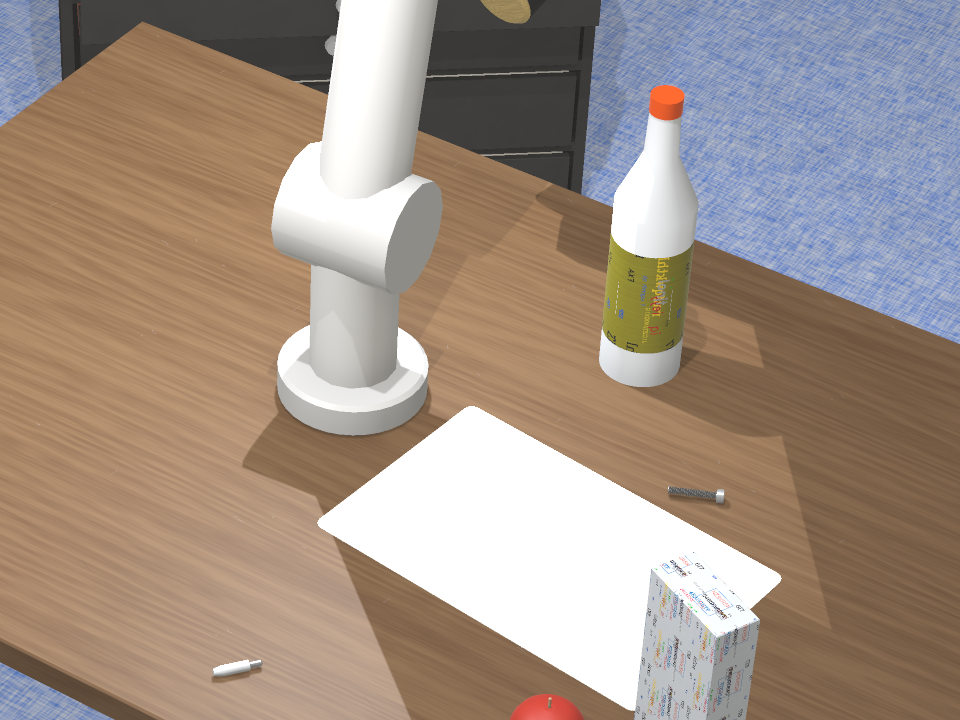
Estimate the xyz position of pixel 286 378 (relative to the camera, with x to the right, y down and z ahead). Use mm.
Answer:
(-175, 17, 2804)

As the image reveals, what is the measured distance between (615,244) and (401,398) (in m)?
0.238

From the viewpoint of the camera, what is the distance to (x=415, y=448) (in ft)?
9.149

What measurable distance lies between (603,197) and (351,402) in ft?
6.380

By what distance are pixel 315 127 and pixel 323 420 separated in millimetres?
485

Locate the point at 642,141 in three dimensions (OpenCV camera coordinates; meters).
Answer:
(0.252, -0.339, 4.801)

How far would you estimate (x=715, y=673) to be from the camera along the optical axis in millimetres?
2385

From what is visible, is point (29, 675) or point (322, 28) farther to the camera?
point (322, 28)

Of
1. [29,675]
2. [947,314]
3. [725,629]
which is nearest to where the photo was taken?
[725,629]

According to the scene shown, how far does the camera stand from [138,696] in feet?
8.303

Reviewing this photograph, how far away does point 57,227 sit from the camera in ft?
9.907

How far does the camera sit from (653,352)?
2848mm

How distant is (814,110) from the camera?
192.55 inches

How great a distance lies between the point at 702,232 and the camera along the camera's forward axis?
4.624 metres

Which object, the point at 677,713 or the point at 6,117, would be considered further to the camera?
the point at 6,117

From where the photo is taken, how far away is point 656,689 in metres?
2.471

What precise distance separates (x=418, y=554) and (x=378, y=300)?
0.762 feet
